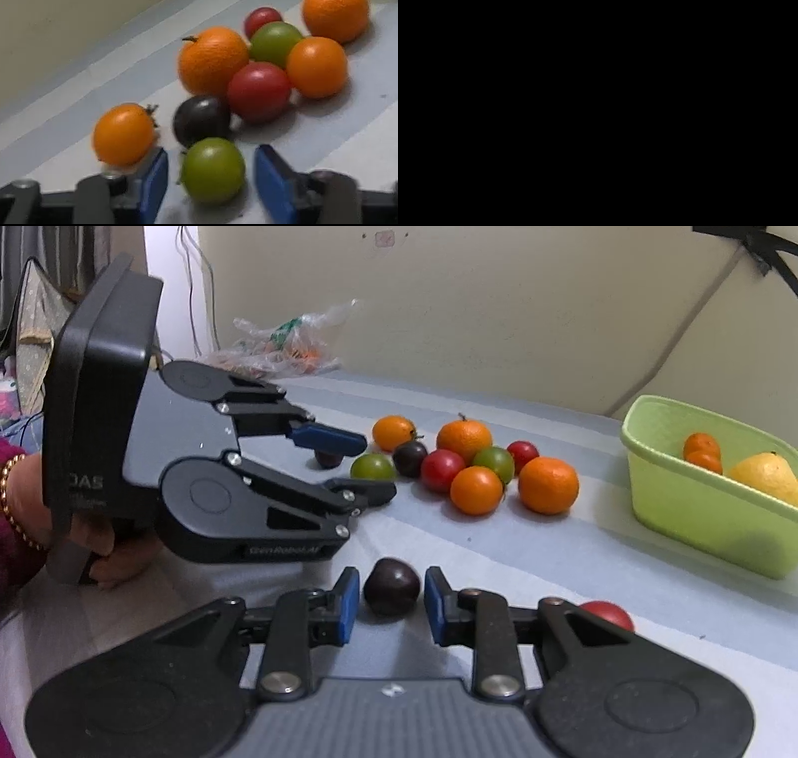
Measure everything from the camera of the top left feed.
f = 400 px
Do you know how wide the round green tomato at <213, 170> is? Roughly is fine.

26 mm

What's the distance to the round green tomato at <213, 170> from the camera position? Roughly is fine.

155 mm

